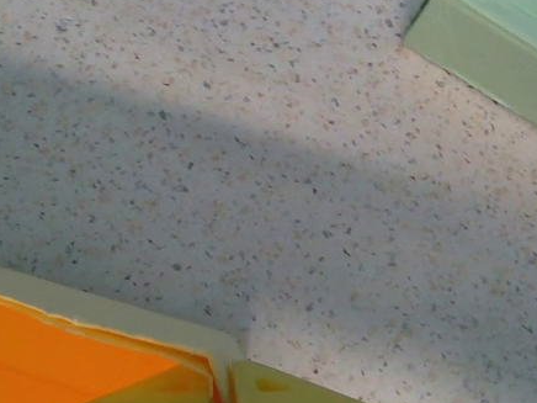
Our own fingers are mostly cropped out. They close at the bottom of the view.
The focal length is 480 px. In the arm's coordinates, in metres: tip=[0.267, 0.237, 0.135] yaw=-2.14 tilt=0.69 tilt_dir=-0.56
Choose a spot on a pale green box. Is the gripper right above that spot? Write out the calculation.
Pale green box: at (512, 19)
Spot straight below the gripper: (225, 349)
Error right in the picture ≈ 0.122 m
Error up in the picture ≈ 0.132 m
Picture right, in the arm's axes = (cos(yaw), sin(yaw)) = (cos(-2.14), sin(-2.14)) = (-0.539, -0.842)
Picture up, in the arm's axes = (-sin(yaw), cos(yaw)) = (0.842, -0.539)
Move = error right * picture right + error up * picture up = 0.122 * (-0.539, -0.842) + 0.132 * (0.842, -0.539) = (0.045, -0.174) m
Target = tip + move = (0.267, 0.237) + (0.045, -0.174) = (0.312, 0.063) m
Distance to move = sqrt(0.045^2 + (-0.174)^2) = 0.180 m
Lined up (within 0.02 m)? 0.180 >= 0.02, so no
